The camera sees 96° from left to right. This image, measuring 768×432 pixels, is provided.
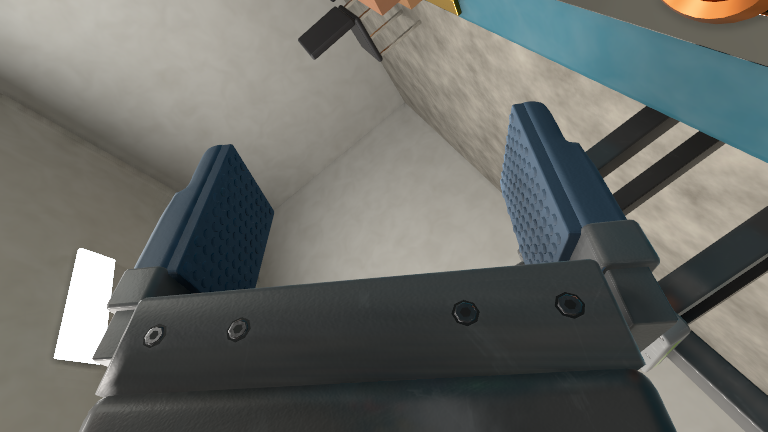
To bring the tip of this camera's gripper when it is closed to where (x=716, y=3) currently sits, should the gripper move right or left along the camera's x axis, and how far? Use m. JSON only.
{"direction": "right", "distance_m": 0.156}

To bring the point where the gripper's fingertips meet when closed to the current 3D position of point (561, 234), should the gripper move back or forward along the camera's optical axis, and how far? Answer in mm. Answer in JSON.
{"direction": "back", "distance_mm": 49}

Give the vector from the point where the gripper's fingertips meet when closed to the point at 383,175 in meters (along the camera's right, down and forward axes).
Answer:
(-0.006, -0.705, 6.050)

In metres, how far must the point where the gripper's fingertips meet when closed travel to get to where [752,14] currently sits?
0.177

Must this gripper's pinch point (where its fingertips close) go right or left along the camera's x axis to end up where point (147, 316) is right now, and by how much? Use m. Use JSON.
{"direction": "left", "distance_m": 0.046}

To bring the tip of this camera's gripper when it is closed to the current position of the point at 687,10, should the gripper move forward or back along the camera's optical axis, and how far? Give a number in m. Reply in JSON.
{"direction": "forward", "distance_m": 0.039}

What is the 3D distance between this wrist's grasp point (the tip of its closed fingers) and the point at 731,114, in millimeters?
244

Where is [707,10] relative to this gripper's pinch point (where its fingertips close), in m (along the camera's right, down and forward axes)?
(0.155, -0.078, 0.033)

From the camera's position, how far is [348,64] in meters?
5.888

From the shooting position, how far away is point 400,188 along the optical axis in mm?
5844

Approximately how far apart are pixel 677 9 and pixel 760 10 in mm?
33

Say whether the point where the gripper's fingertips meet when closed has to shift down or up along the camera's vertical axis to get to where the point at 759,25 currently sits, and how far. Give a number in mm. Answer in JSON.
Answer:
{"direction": "up", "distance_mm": 72}

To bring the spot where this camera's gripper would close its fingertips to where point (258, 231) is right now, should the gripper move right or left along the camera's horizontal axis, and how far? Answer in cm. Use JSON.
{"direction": "left", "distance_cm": 4.5}

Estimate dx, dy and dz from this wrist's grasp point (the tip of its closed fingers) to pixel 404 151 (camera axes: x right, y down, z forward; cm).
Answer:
(37.1, -114.0, 608.4)

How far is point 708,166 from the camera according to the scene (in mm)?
1381

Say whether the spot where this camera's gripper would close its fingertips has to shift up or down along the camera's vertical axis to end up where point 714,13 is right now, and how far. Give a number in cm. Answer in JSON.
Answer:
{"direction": "up", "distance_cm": 7.5}

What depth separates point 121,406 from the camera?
6.0 centimetres

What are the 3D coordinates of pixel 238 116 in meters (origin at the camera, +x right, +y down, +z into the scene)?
(-2.387, -1.632, 5.675)
